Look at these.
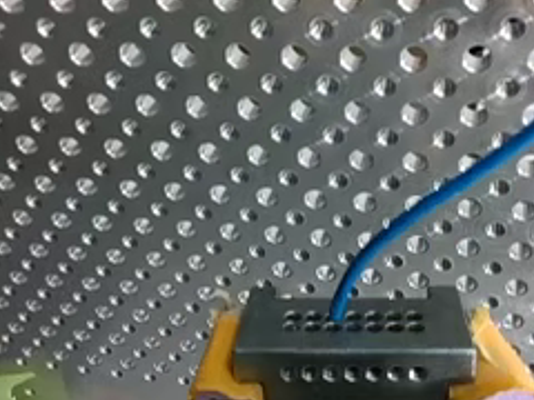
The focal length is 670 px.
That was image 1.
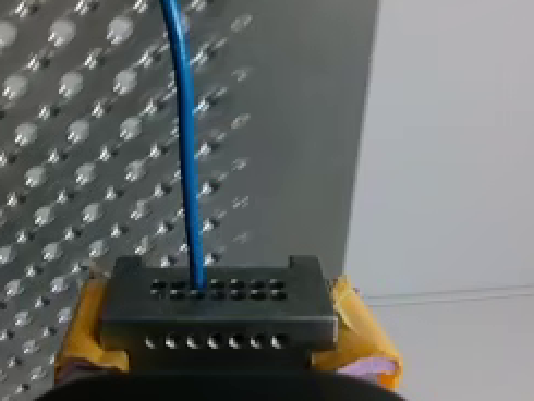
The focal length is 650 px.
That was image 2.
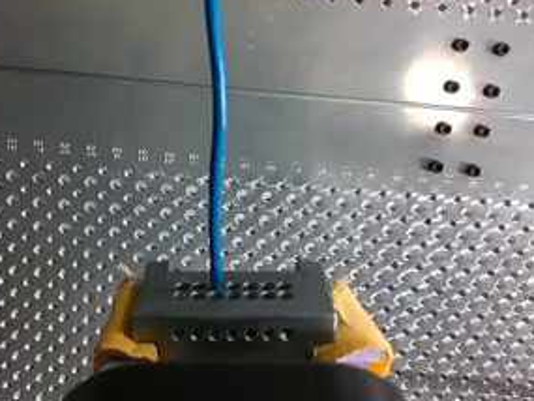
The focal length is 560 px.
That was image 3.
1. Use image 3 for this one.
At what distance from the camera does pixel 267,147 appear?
Approximately 44 cm.
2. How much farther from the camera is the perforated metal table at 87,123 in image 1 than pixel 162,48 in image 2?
4 cm.
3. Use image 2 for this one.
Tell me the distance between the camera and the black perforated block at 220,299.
Approximately 12 cm.
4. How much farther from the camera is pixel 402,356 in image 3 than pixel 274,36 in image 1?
27 cm.
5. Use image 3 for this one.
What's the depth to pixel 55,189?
Approximately 43 cm.
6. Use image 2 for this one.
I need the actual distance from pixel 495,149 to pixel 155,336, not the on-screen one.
Approximately 107 cm.
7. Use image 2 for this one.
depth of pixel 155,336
Approximately 11 cm.
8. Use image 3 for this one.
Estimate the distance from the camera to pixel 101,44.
Approximately 41 cm.
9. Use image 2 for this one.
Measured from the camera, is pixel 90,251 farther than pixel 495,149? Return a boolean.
False
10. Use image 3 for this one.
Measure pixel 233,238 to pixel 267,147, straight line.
Approximately 8 cm.
